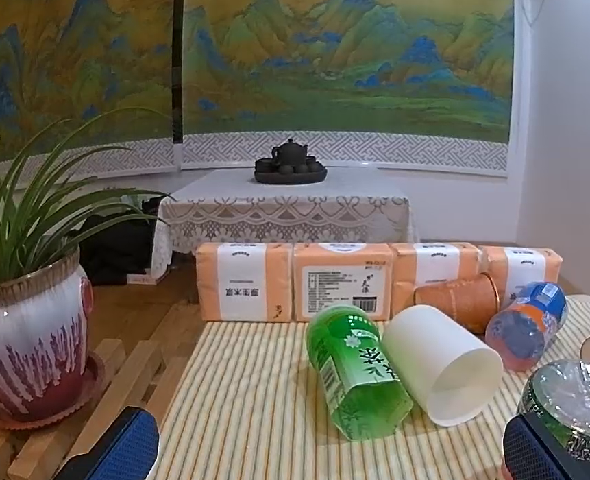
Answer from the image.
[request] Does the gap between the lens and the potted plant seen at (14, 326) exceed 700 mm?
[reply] no
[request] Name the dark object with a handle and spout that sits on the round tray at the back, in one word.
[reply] Teapot
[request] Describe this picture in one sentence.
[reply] A gripper's view of a striped surface holding cut plastic bottles, cups and a row of orange and white packages, with a potted plant to the left and a lace-covered table behind.
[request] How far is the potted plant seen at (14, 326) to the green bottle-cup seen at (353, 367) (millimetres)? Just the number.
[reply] 275
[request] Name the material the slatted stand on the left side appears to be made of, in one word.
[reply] Wood
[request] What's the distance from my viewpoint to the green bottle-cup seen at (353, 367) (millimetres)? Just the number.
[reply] 301
